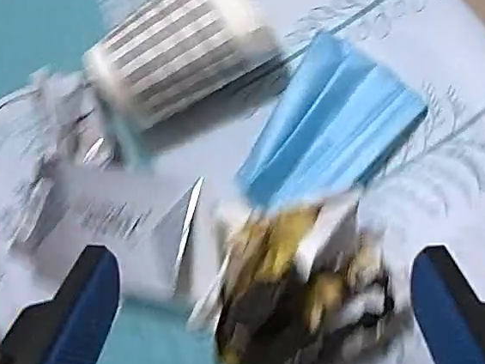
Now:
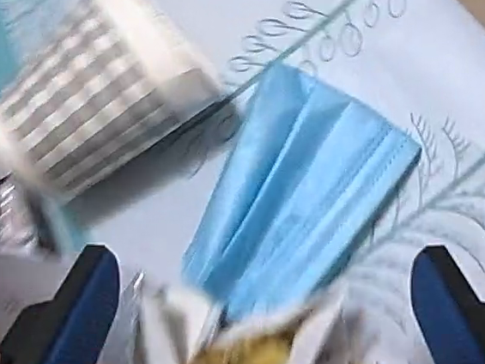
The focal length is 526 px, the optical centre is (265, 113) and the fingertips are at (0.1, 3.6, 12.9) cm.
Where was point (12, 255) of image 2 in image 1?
[88, 168]
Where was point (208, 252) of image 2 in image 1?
[257, 163]
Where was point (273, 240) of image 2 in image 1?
[308, 161]
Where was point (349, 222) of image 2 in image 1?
[368, 151]
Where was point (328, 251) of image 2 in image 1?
[350, 171]
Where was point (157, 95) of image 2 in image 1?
[234, 43]
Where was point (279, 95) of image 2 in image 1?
[324, 52]
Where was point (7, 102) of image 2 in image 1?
[110, 41]
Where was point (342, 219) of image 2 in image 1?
[362, 148]
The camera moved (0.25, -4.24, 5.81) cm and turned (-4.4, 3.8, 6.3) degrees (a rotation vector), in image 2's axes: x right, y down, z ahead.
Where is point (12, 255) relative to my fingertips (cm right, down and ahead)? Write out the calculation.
Match in image 1: (88, 168)
Lens distortion: too large to triangulate
Estimated depth ~ 20.1 cm
Right of the camera ~ -10.8 cm
Down from the camera ~ 6.1 cm
Offset = (right, down, depth) - fingertips = (-10.8, 6.1, 20.1) - (0.1, 3.6, 12.9) = (-10.9, 2.5, 7.2) cm
Would closing now pinch that exact spot? no
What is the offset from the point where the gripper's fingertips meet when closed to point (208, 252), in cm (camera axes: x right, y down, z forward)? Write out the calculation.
Match in image 1: (257, 163)
Lens distortion: small
Corrected for the turn = (257, 163) rotated by (4.4, -3.8, -6.3) degrees = (226, 125)
Parallax in y = 125 - 252 = -127 px
Pixels from centre = 125 - 113 = 12 px
Depth = (focal length * move down - pixels from centre * move ahead) / parallax = (526 * (-4.24) - 12 * 5.81) / (-127) = (-2230.24 - 69.72) / (-127) = -2299.96 / (-127) = 18.1 cm
Right of the camera = (x - centre x) * depth / focal length = (208 - 265) * 18.1 / 526 = -2.0 cm
Down from the camera = (y - centre y) * depth / focal length = (252 - 113) * 18.1 / 526 = 4.8 cm
Offset = (right, down, depth) - fingertips = (-2.0, 4.8, 18.1) - (0.1, 3.6, 12.9) = (-2.1, 1.2, 5.2) cm
Would closing now pinch that exact spot? no
